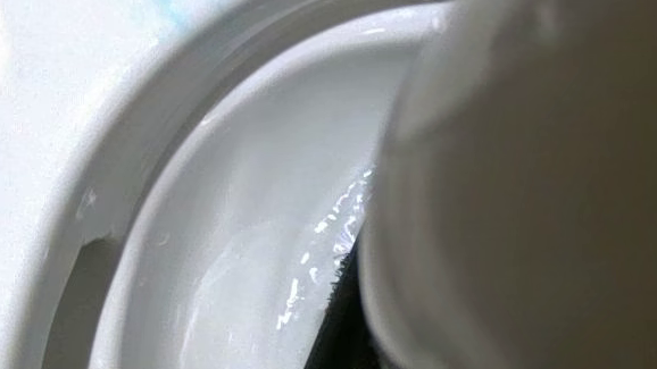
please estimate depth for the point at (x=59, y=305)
27.8 cm, roughly.
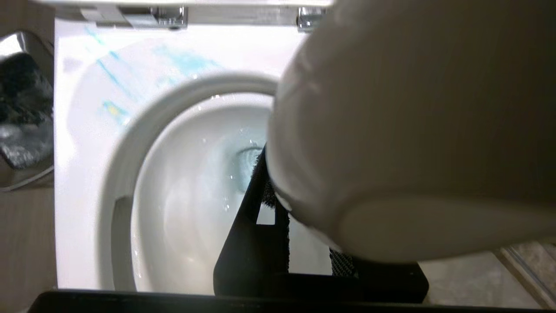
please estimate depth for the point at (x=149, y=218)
37.8 cm, roughly.
